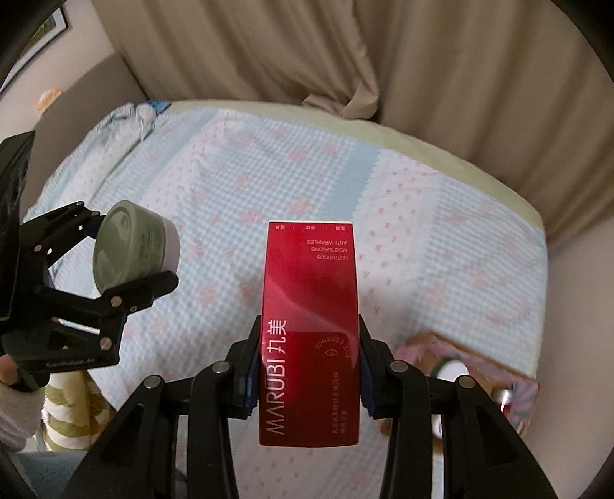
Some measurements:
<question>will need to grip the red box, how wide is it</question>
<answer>35 mm</answer>
